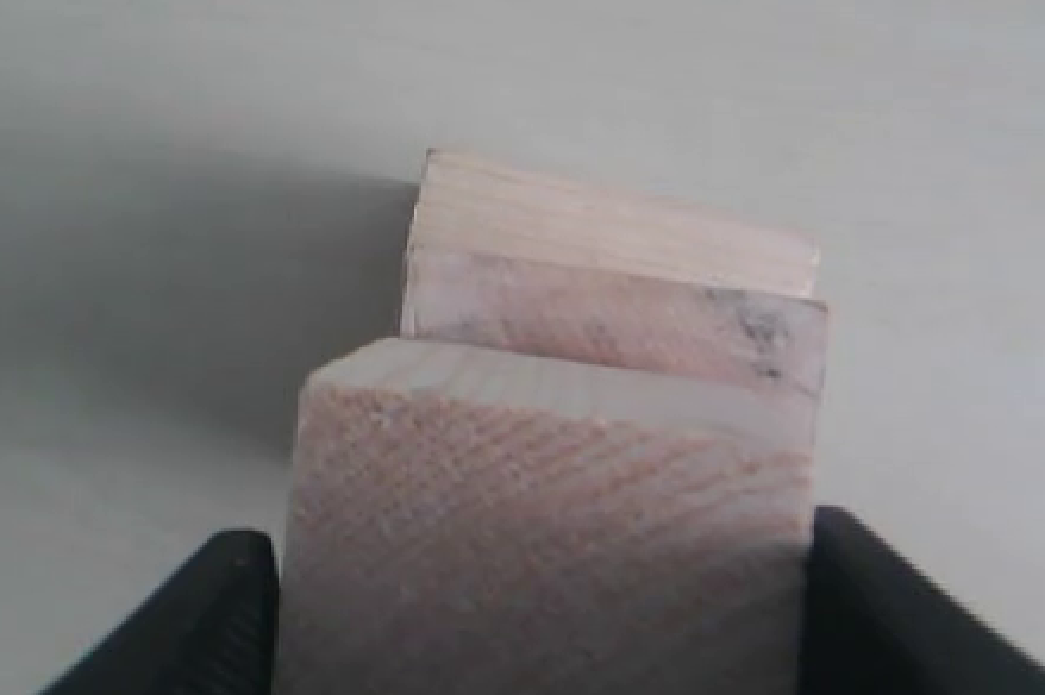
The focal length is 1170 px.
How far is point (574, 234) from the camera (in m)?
0.224
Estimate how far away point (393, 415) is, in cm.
10.5
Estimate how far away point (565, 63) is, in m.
0.312
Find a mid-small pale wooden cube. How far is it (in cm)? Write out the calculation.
Location: (536, 674)
Edges: (282, 607), (796, 654)
Apparent size = √((796 - 282)² + (654 - 607)²) = 516 px
True size ≈ 4.6 cm
Depth = focal length · true size / apparent size = 1170 · 4.6 / 516 = 10.4 cm
